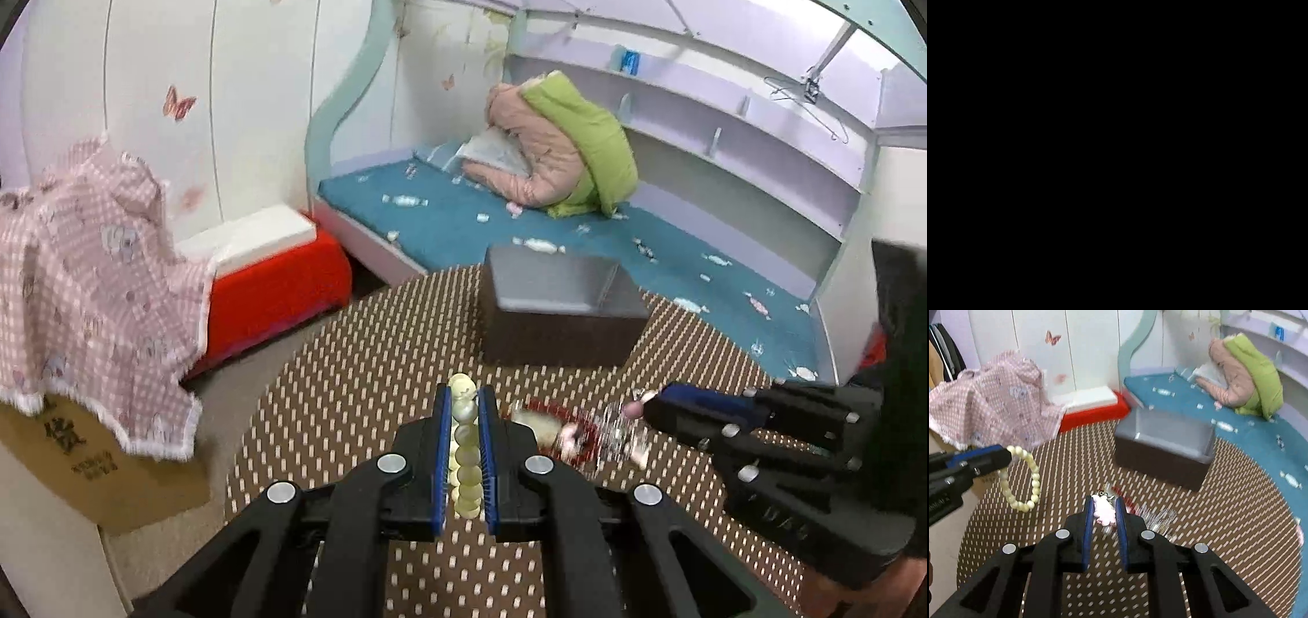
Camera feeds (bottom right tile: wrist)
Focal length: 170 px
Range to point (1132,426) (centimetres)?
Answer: Roughly 27.0cm
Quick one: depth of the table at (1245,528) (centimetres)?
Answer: Roughly 19.5cm
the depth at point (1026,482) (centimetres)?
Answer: Roughly 27.6cm
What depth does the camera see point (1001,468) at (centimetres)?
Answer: Roughly 12.7cm
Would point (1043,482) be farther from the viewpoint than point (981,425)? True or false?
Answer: False
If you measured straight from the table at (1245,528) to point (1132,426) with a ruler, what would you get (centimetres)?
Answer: Roughly 24.0cm
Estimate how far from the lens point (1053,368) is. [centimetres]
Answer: Roughly 117.2cm
